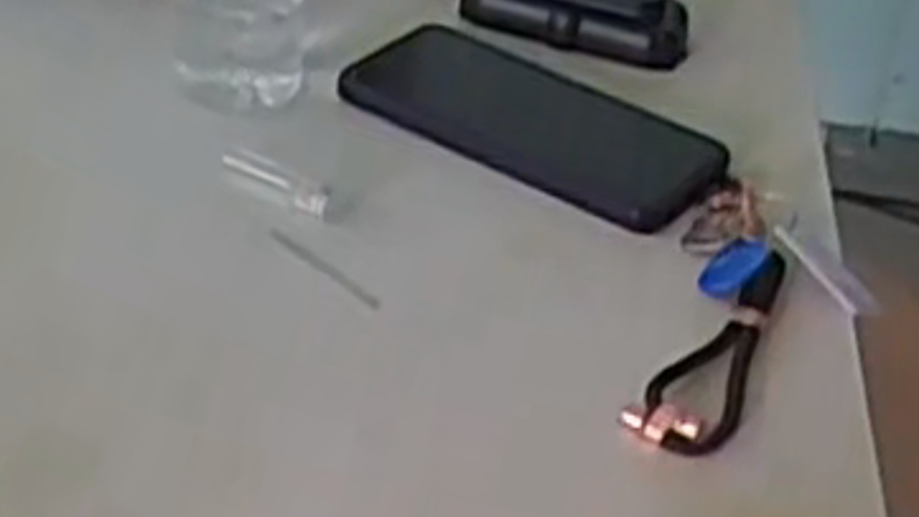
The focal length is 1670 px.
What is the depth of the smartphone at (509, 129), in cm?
73.0
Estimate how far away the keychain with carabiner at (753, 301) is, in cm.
63.0
